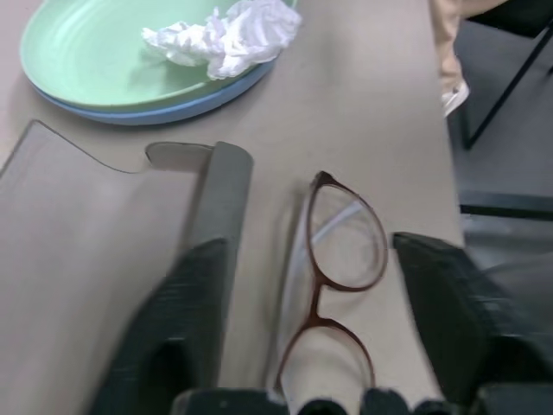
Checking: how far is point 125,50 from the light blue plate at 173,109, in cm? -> distance from point 125,50 to the light blue plate at 173,109 is roughly 8.9 centimetres
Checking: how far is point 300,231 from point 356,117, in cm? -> distance from point 300,231 to point 356,117 is roughly 8.6 centimetres
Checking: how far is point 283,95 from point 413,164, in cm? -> distance from point 283,95 to point 413,164 is roughly 9.3 centimetres
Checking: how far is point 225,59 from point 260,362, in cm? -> distance from point 225,59 to point 260,362 is roughly 15.2 centimetres
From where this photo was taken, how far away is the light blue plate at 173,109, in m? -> The light blue plate at 173,109 sits 0.202 metres from the camera.
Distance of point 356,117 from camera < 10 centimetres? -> no
